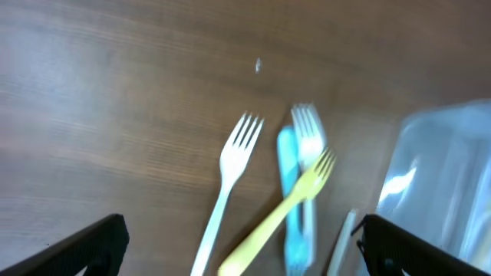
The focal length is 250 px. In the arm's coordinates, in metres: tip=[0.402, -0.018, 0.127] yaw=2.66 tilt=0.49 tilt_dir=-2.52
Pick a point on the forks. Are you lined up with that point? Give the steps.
Forks: at (229, 165)
Where the gripper would land: (209, 170)
Gap right in the picture ≈ 0.019 m
Gap up in the picture ≈ 0.004 m
Picture right, in the arm's axes = (cos(yaw), sin(yaw)) = (cos(2.66), sin(2.66)) = (-0.886, 0.463)
Picture up, in the arm's axes = (-sin(yaw), cos(yaw)) = (-0.463, -0.886)
Move = gap right × picture right + gap up × picture up = 0.019 × (-0.886, 0.463) + 0.004 × (-0.463, -0.886) = (-0.019, 0.005) m
New position = tip + move = (0.402, -0.018) + (-0.019, 0.005) = (0.383, -0.013) m
Distance to move = √((-0.019)² + 0.005²) = 0.01965 m
Lined up (within 0.02 m)? 0.01965 < 0.02, so yes
